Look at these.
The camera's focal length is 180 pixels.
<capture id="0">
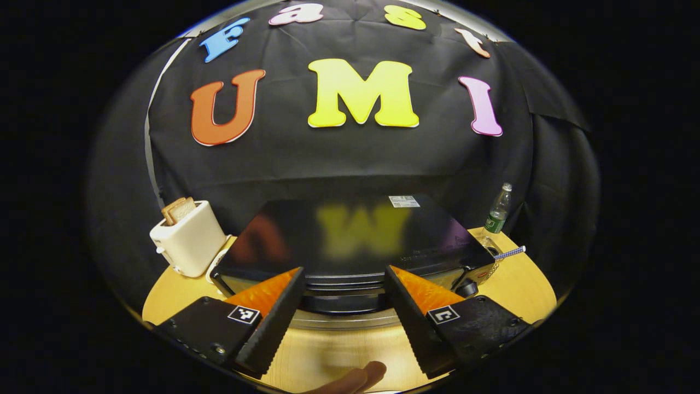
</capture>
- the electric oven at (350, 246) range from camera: 18.0cm
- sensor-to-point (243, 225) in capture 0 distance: 52.9cm
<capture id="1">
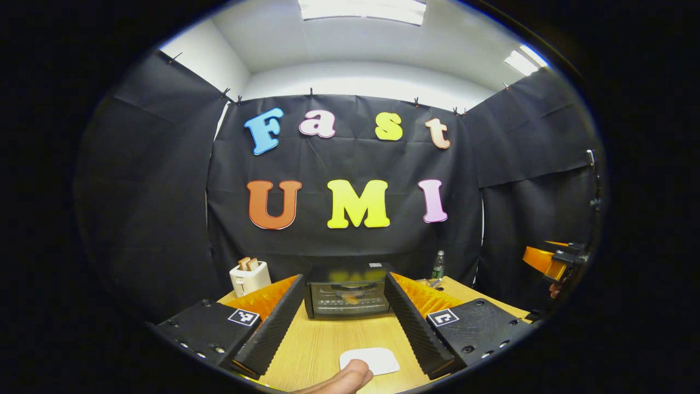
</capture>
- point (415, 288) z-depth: 10.7cm
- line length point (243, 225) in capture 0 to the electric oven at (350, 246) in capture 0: 51.0cm
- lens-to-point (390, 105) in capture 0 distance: 43.5cm
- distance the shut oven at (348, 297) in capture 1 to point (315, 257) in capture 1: 41.3cm
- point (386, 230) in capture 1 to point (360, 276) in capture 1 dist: 43.8cm
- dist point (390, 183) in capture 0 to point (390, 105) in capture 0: 27.3cm
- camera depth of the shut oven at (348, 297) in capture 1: 46.8cm
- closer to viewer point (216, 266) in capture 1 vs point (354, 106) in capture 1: point (216, 266) in capture 1
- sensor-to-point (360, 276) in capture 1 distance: 52.3cm
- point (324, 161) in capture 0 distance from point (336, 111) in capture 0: 16.8cm
